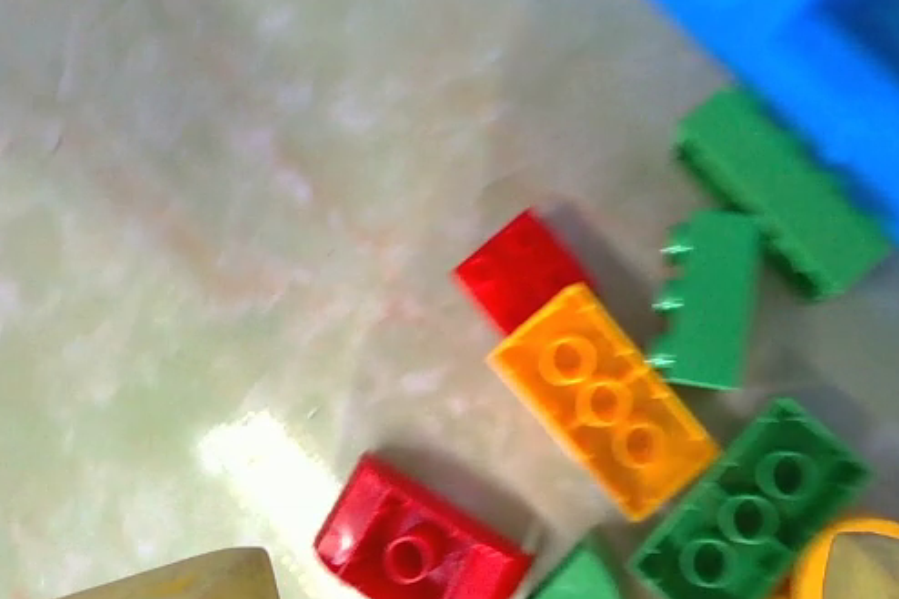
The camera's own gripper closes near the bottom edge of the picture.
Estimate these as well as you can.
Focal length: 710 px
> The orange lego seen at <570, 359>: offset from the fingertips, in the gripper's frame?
8 mm to the right, then 28 mm down, then 105 mm forward
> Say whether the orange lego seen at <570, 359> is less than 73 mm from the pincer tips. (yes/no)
no
